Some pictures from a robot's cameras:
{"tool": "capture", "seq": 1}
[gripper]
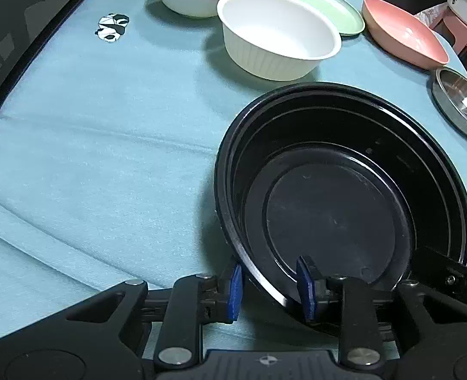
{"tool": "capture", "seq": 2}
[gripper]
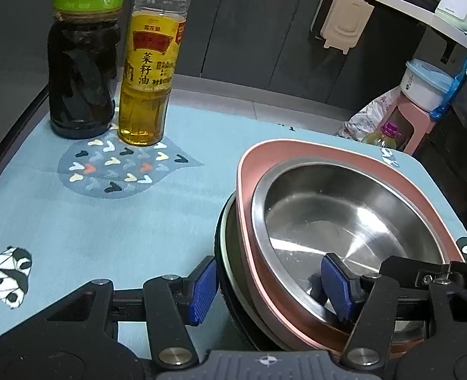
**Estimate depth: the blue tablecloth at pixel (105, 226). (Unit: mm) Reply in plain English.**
Somewhere near 258 mm.

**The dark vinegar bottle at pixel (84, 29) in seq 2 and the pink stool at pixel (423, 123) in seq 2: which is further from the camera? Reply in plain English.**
It would be the pink stool.

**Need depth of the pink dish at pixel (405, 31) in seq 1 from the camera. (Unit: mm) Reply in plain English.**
About 416 mm from the camera.

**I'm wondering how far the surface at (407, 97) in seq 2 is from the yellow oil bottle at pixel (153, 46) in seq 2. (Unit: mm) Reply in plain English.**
Looks like 1114 mm.

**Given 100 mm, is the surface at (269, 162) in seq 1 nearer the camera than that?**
No.

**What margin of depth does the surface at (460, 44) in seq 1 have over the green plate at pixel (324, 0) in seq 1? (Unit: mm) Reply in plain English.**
About 513 mm.

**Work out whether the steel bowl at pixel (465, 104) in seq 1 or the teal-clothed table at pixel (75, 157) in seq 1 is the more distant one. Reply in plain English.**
The steel bowl is deeper.

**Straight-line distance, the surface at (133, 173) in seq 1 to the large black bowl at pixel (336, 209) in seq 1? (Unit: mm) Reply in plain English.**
That's roughly 136 mm.

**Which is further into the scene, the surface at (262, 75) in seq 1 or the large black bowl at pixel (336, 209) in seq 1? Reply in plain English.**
The surface at (262, 75) in seq 1 is further away.

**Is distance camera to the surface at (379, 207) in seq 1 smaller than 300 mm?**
Yes.

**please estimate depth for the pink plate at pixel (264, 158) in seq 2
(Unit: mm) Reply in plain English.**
The depth is 191 mm.

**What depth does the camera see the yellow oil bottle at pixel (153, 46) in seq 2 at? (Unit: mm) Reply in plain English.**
Looks like 274 mm.

